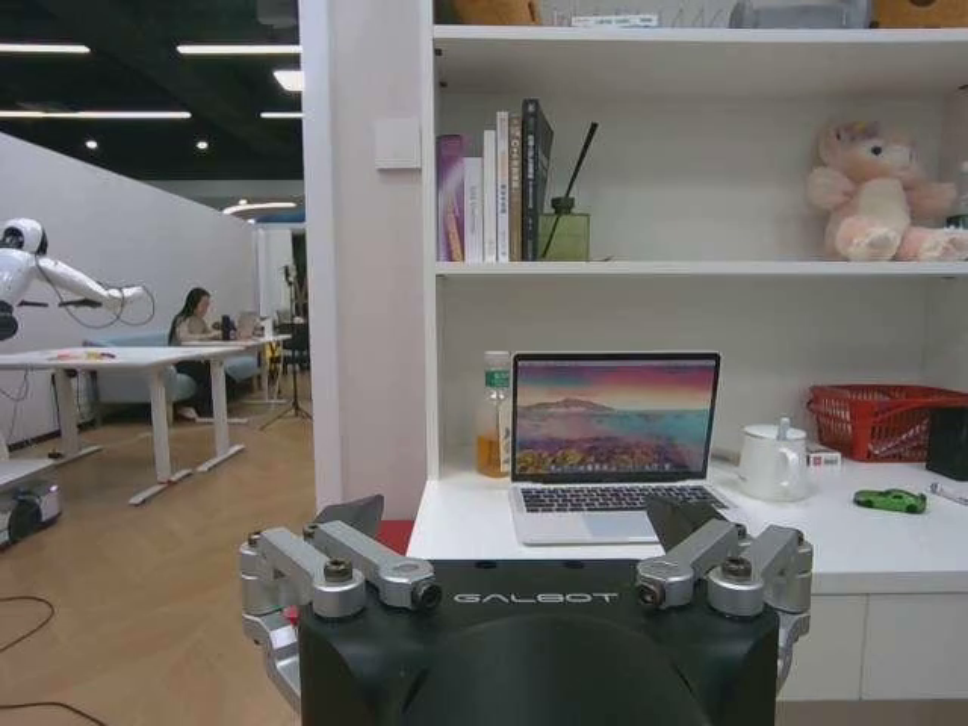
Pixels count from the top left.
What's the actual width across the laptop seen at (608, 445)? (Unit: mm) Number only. 295
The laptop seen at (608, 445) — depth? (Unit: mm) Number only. 884
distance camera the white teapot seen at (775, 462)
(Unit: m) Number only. 0.835
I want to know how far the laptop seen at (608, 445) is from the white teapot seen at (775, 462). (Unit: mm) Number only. 232
